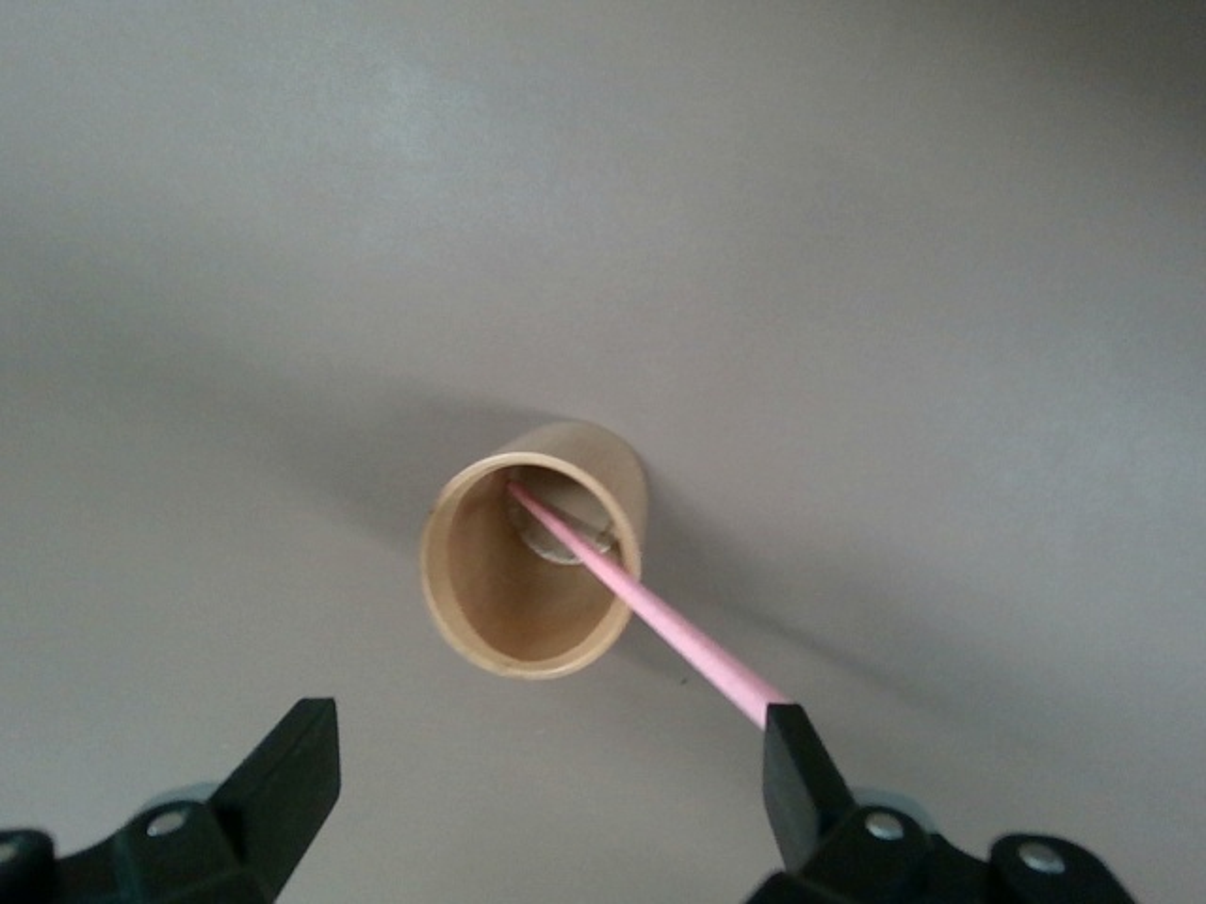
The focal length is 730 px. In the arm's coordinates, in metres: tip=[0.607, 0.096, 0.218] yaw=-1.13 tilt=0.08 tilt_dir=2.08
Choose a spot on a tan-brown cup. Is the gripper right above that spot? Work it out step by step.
Tan-brown cup: pixel (537, 567)
Going straight down, the gripper lands at: (614, 522)
Offset right in the picture ≈ -0.036 m
Offset up in the picture ≈ -0.020 m
Picture right, in the arm's axes = (cos(yaw), sin(yaw)) = (cos(-1.13), sin(-1.13)) = (0.427, -0.904)
Picture up, in the arm's axes = (-sin(yaw), cos(yaw)) = (0.904, 0.427)
Move = offset right × picture right + offset up × picture up = -0.036 × (0.427, -0.904) + (-0.020) × (0.904, 0.427) = (-0.033, 0.024) m
Goal = tip + move = (0.607, 0.096) + (-0.033, 0.024) = (0.574, 0.120) m
Distance to move = √((-0.033)² + 0.024²) = 0.041 m
Lined up (within 0.02 m)? 0.041 ≥ 0.02, so no
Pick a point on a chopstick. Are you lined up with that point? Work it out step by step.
Chopstick: pixel (651, 611)
Going straight down, the gripper lands at: (614, 522)
Offset right in the picture ≈ 0.020 m
Offset up in the picture ≈ 0.003 m
Picture right, in the arm's axes = (cos(yaw), sin(yaw)) = (cos(-1.13), sin(-1.13)) = (0.427, -0.904)
Picture up, in the arm's axes = (-sin(yaw), cos(yaw)) = (0.904, 0.427)
Move = offset right × picture right + offset up × picture up = 0.020 × (0.427, -0.904) + 0.003 × (0.904, 0.427) = (0.011, -0.017) m
Goal = tip + move = (0.607, 0.096) + (0.011, -0.017) = (0.618, 0.079) m
Distance to move = √(0.011² + (-0.017)²) = 0.02025 m
Lined up (within 0.02 m)? 0.02025 ≥ 0.02, so no
